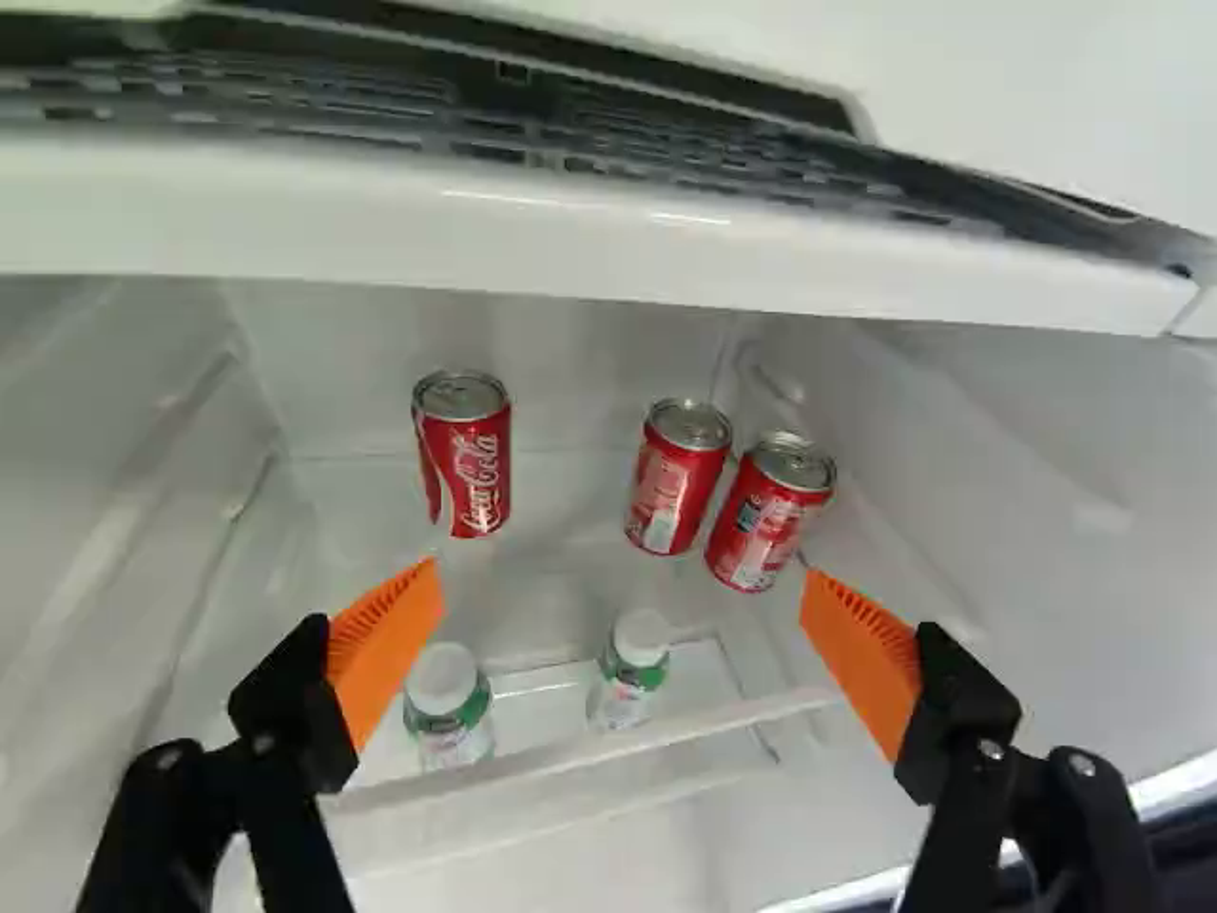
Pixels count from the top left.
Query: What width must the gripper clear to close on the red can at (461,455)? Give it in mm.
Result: 54 millimetres
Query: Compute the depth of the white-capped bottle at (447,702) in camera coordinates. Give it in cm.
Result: 27.1 centimetres
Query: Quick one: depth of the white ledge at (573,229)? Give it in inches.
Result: 2.7 inches
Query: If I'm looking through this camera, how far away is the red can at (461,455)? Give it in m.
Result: 0.272 metres
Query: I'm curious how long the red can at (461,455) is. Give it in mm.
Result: 109 millimetres
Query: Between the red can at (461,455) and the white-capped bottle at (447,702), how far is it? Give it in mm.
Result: 148 millimetres
